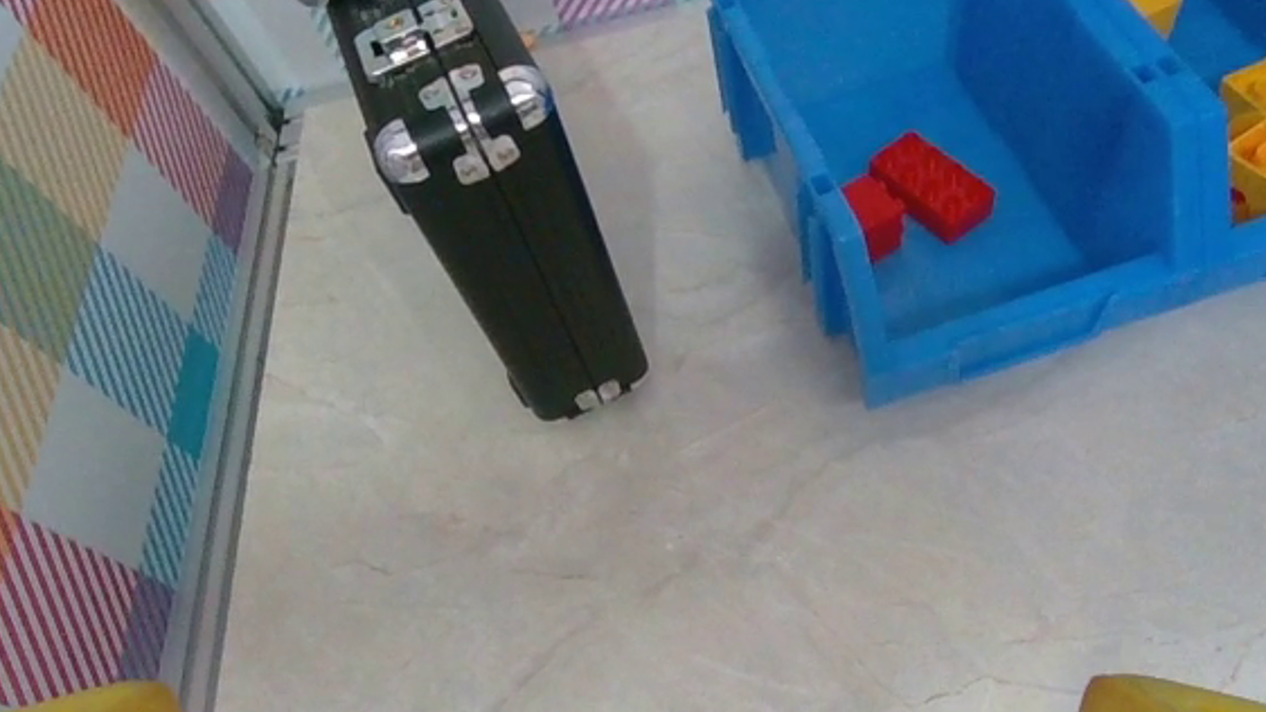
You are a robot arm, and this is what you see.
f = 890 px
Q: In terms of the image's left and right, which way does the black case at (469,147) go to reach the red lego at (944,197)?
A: right
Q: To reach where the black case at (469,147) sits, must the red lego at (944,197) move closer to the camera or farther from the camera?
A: closer
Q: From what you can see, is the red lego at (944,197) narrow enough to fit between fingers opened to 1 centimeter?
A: no
